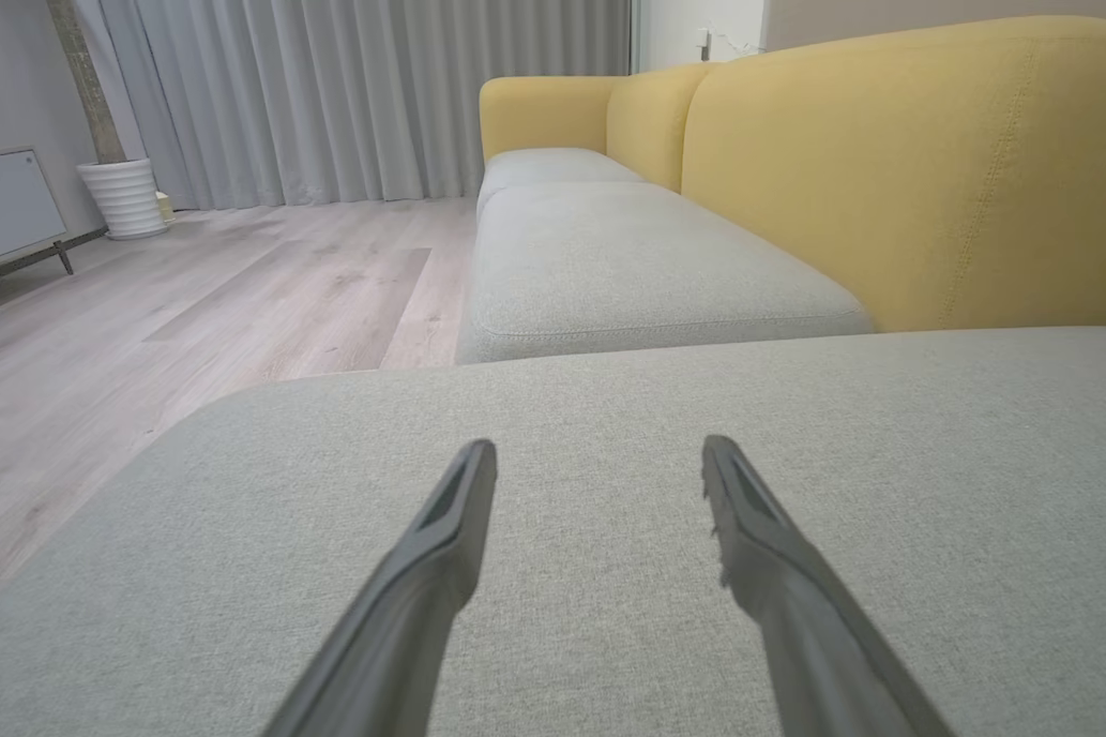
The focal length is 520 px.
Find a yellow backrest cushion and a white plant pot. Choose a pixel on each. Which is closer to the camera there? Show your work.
Yellow backrest cushion: pixel (950, 159), depth ≈ 61.6 cm
White plant pot: pixel (121, 185), depth ≈ 251.6 cm
Depths: 61.6 < 251.6
Closer: yellow backrest cushion
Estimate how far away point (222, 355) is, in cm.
137.5
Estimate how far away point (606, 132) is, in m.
2.60
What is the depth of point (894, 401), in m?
0.38
